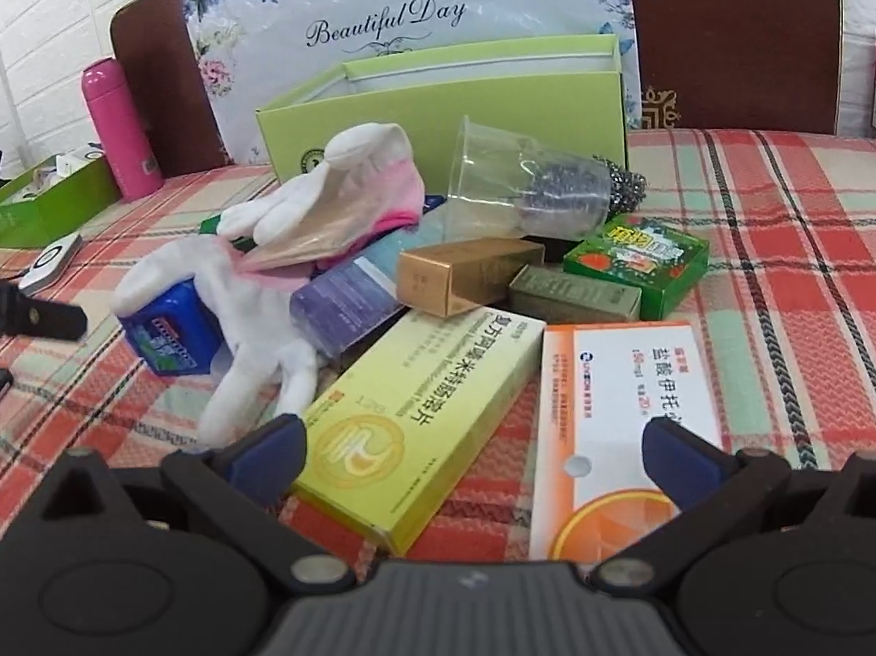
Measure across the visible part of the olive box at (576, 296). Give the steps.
Physical size ≈ 6.2 cm
Opposite edges: (509, 292), (640, 301)
Apparent size = √((640 − 509)² + (301 − 292)²) = 131 px
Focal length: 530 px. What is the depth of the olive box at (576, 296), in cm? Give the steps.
Depth = focal length × physical size / apparent size = 530 × 6.2 / 131 = 25.1 cm
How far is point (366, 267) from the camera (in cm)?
25.9
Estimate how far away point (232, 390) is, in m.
0.203
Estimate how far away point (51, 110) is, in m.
0.644
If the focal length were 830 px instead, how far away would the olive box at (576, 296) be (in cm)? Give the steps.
Depth = focal length × physical size / apparent size = 830 × 6.2 / 131 = 39.3 cm
